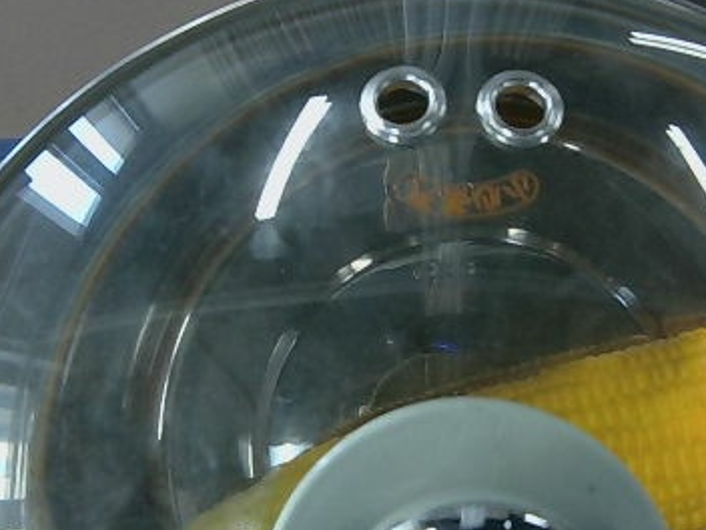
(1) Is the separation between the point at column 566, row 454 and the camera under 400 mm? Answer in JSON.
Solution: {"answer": true}
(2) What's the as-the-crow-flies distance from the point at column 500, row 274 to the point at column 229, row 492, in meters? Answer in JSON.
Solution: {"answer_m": 0.087}
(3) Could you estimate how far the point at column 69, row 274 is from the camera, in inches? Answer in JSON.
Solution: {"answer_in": 8.3}
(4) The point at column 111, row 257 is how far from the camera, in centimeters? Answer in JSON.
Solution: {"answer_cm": 21.4}
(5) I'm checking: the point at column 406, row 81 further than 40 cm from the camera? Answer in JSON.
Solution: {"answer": false}
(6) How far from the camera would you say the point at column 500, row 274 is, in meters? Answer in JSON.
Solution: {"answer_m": 0.235}
